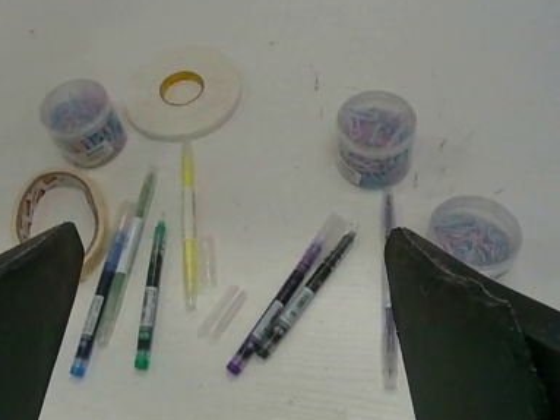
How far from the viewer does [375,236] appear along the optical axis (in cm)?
44.2

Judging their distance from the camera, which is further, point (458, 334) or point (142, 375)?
point (142, 375)

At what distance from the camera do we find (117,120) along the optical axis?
0.493 meters

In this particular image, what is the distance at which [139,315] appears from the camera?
0.426m

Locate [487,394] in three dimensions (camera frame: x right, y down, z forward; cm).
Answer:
(3.2, 2.8, 9.1)

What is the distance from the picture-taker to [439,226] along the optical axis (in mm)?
388

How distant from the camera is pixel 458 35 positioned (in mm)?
539

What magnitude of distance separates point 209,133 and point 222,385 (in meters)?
0.218

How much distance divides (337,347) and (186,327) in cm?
10.9

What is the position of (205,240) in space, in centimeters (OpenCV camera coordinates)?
(-5.9, 2.4, 45.2)

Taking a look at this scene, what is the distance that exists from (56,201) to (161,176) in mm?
93

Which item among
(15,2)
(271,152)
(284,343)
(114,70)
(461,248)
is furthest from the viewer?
(15,2)

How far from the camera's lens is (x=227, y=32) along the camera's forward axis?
56.9cm

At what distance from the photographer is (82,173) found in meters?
0.490

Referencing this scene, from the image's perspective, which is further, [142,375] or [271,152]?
[271,152]

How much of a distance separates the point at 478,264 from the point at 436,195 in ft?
0.309

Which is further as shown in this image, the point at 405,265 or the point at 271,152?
the point at 271,152

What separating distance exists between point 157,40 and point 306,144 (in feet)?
0.672

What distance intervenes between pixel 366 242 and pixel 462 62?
207 mm

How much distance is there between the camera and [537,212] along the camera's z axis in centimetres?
44.1

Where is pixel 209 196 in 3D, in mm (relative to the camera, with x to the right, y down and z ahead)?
(-58, -11, 472)

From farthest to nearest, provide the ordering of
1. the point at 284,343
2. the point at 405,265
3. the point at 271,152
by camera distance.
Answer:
the point at 271,152, the point at 284,343, the point at 405,265

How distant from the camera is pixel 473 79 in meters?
0.511
